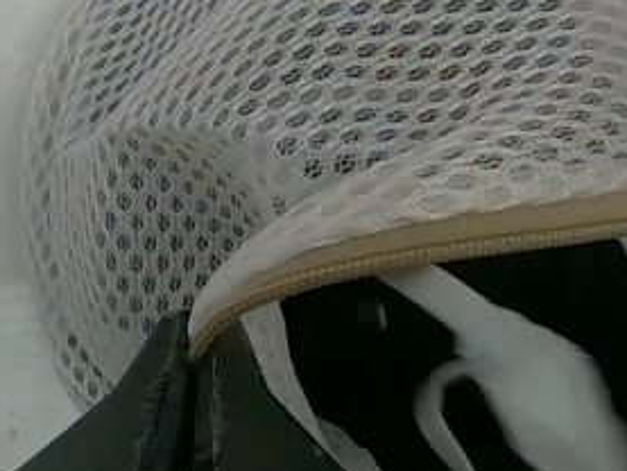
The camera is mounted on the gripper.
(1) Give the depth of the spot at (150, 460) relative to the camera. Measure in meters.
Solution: 0.088 m
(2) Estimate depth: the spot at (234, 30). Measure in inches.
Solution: 6.6 in
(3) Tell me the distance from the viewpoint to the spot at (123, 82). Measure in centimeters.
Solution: 19.3 cm
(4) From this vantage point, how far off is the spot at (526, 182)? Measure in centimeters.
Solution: 12.7 cm
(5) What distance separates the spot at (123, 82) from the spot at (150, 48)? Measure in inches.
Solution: 0.4 in
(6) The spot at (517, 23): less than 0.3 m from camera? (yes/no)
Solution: yes
